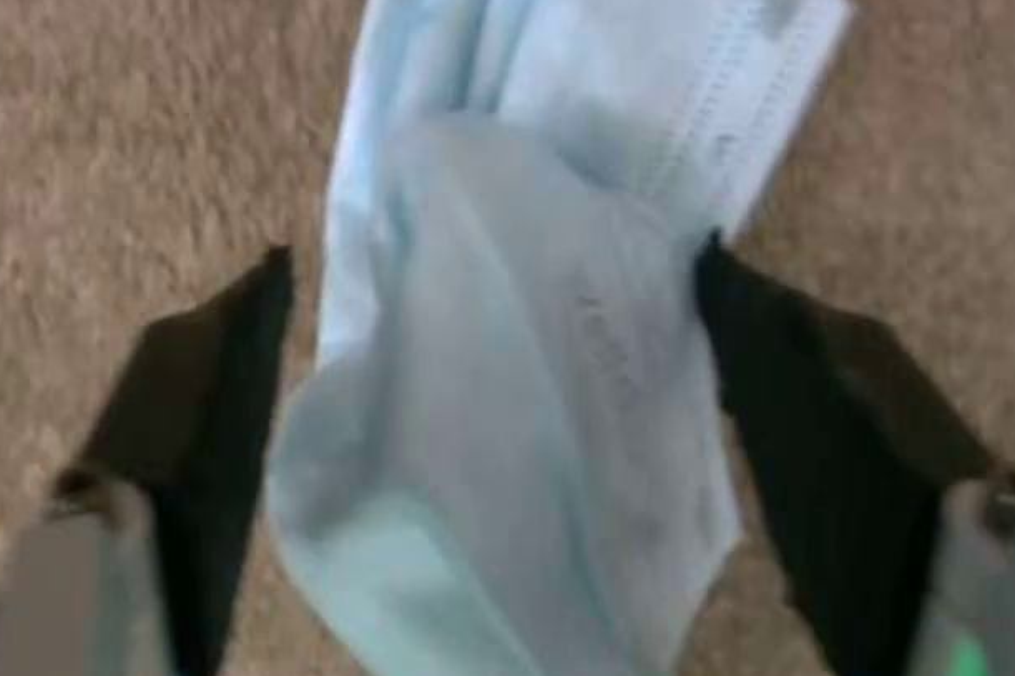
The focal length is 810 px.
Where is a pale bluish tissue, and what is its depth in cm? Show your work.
Location: (562, 215)
Endpoints: (324, 247), (702, 327)
Apparent span = √((702 − 324)² + (327 − 247)²) = 386 px
Actual span ≈ 6.1 cm
Distance from the camera = focal length × actual span / apparent span = 810 × 6.1 / 386 = 12.8 cm
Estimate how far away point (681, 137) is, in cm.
12.1
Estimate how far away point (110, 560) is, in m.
0.072
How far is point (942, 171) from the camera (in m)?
0.125
